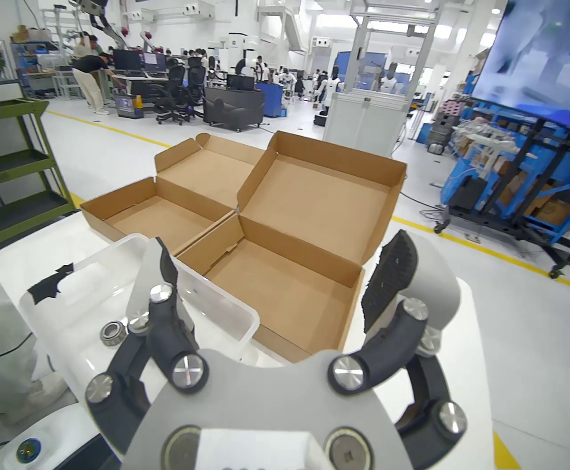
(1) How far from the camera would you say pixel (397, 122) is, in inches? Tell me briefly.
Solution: The z-distance from the camera to pixel (397, 122) is 98.7 in.
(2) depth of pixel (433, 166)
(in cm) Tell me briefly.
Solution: Measured from the camera, pixel (433, 166) is 348.8 cm away.
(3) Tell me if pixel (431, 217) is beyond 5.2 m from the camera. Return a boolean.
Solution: false
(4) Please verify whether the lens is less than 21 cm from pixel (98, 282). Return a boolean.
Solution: false
